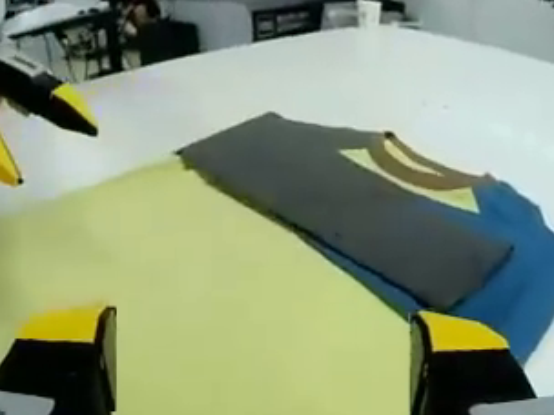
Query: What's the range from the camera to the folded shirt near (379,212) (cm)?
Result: approx. 30 cm
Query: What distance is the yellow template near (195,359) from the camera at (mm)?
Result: approx. 195 mm
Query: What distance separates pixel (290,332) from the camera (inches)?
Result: approx. 8 in
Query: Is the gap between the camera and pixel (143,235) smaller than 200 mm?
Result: no
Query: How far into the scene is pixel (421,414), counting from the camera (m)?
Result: approx. 0.08 m
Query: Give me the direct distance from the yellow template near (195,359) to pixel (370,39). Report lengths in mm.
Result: approx. 888 mm
